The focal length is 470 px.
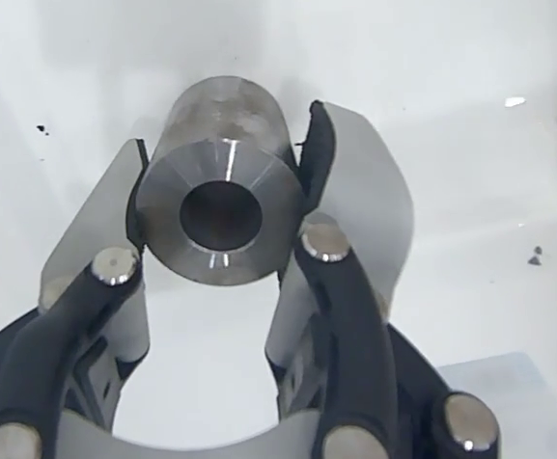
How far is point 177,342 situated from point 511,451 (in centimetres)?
15.4

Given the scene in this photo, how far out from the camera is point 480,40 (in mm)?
128

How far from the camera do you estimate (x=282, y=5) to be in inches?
4.71

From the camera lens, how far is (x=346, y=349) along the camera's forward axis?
0.254 feet

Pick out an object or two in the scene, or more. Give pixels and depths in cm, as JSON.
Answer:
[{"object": "steel cylinder sleeve", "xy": [218, 202], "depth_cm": 10.3}]

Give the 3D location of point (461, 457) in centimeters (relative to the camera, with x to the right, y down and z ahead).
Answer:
(2.6, 3.2, 7.5)

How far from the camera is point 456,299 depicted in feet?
0.591

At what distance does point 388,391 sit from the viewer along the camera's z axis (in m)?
0.074

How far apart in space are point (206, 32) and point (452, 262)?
0.114 m

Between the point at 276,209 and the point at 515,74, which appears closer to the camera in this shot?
the point at 276,209

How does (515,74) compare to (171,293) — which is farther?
(171,293)

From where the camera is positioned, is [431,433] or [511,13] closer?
[431,433]

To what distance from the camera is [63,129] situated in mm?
136

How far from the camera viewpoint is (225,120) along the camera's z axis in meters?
0.104

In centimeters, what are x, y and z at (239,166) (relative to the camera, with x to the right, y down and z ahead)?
(-0.9, -1.4, 9.9)

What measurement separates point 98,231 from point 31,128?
0.066m

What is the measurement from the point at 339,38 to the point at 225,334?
11.9 centimetres

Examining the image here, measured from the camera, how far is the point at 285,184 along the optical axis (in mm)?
102
